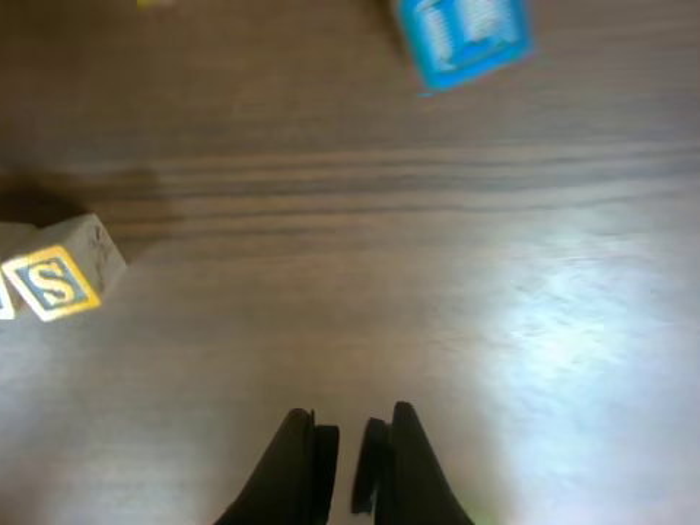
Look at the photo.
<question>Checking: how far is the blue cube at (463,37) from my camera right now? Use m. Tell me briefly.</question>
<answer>0.144 metres from the camera.</answer>
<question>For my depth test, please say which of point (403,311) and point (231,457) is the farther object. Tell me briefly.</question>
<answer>Point (231,457) is the more distant one.</answer>
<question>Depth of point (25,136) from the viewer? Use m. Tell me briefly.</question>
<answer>That's 0.183 metres.</answer>
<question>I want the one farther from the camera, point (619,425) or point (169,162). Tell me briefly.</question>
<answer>Point (619,425) is the farther one.</answer>
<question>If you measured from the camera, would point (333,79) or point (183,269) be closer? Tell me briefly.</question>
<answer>Point (333,79).</answer>
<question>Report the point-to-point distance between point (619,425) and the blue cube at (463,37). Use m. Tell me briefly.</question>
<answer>Around 0.240 metres, point to point.</answer>
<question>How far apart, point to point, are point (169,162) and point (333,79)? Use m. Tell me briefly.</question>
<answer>It's about 0.075 metres.</answer>
